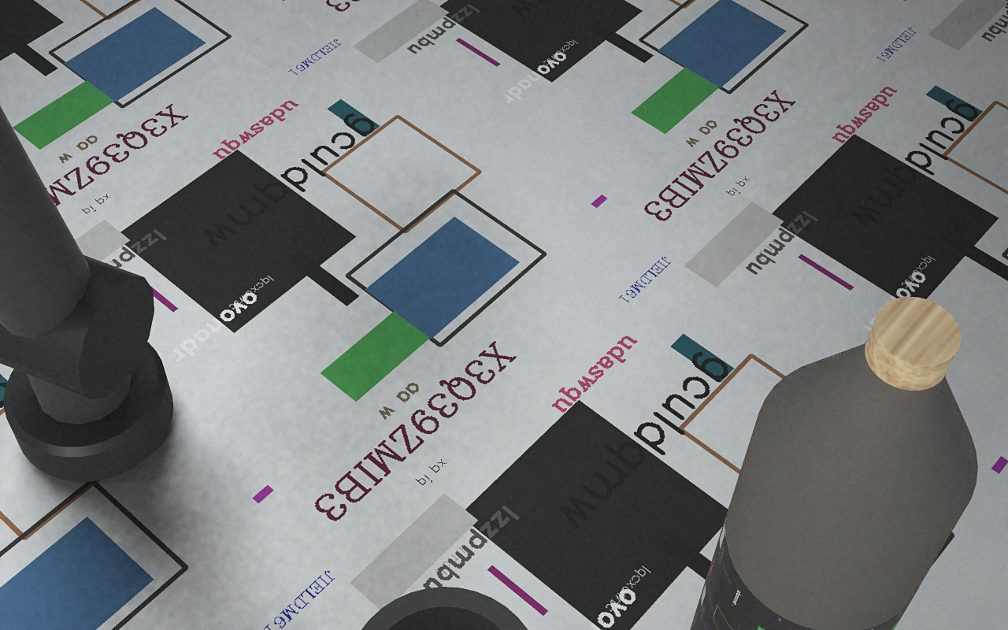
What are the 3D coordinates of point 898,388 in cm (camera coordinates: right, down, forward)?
(14.1, 2.6, 49.8)

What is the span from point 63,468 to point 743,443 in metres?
0.39

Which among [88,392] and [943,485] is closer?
[943,485]

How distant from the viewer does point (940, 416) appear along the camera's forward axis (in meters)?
0.51

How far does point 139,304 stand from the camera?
0.75 meters

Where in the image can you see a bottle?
(846, 485)

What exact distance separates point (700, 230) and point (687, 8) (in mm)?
222

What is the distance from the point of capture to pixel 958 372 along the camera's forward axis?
34.07 inches

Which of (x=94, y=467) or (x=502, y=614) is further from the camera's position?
(x=94, y=467)

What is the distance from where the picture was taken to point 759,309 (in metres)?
0.89

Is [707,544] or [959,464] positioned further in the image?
[707,544]

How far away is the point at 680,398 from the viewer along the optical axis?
848 mm

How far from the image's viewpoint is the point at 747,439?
2.729 ft

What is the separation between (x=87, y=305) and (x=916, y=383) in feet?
1.37

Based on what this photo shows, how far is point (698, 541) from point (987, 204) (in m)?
0.34

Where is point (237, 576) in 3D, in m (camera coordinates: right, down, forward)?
(-0.147, 0.144, 0.769)

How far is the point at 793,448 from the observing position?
53.6 centimetres

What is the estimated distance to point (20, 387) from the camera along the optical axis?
79.8cm
